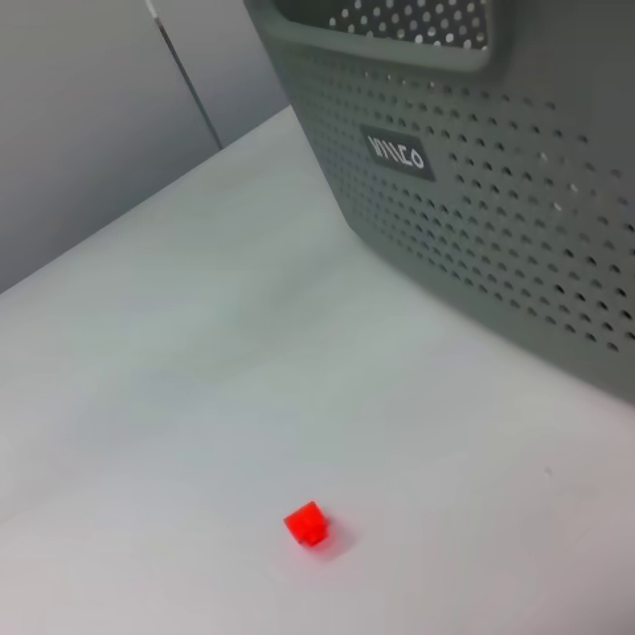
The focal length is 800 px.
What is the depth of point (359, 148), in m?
0.399
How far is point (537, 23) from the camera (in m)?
0.231
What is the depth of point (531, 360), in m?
0.370
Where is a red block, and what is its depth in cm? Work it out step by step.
Position in the image: (308, 523)
Edge pixels: (298, 510), (319, 542)
Apparent span = √((319 − 298)² + (542 − 510)²) = 38 px
Actual span ≈ 1.6 cm
Distance from the camera = focal length × actual span / apparent span = 800 × 1.6 / 38 = 33.7 cm
